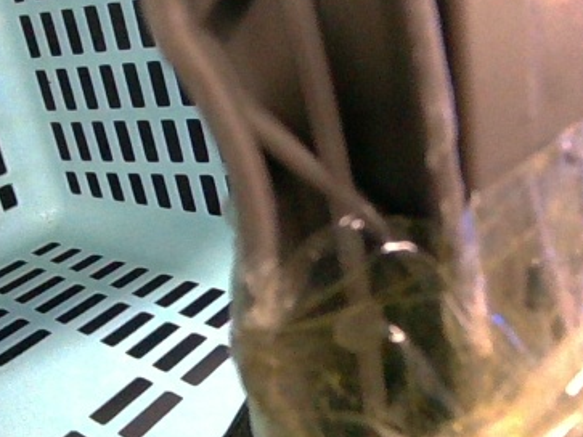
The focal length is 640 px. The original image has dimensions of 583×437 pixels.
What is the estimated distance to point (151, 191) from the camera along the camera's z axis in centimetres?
30.6

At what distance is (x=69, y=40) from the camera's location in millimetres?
291

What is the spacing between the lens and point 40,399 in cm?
24.2

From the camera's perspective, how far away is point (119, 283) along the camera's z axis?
292 millimetres

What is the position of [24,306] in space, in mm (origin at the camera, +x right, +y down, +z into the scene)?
(-116, 38, 289)

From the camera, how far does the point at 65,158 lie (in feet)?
1.07

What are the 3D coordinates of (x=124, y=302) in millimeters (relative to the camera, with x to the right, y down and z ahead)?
(-71, 36, 282)

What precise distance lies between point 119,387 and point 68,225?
0.12 meters

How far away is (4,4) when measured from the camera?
29.8 centimetres

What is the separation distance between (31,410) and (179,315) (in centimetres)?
6.3

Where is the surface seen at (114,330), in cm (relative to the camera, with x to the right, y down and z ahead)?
(-7.2, 4.5, 26.9)

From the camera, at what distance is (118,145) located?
0.30 metres

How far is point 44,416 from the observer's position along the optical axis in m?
0.24

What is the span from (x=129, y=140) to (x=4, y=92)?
6.9 centimetres

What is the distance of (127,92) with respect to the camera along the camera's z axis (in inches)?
11.29
